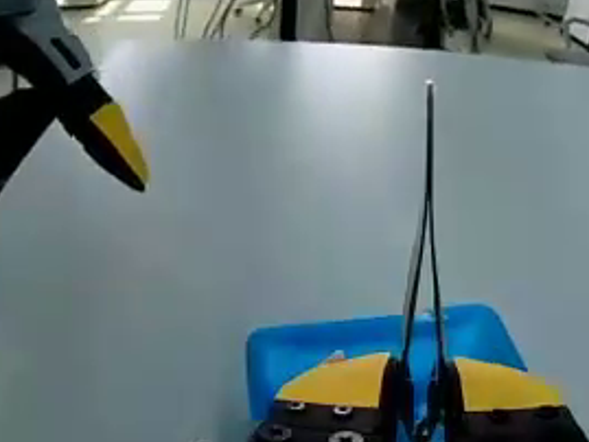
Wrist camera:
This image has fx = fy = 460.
| estimated depth of point 347,388 (cm) | 9.7 |
| point 331,272 z distance from camera (cm) | 31.0 |
| point 156,7 range from camera (cm) | 360.0 |
| farther from lens, point 568,329 or point 436,149 | point 436,149 |
| viewer distance to point 200,329 (cm) | 27.1 |
| sensor-to-point 533,84 distance (cm) | 60.3 |
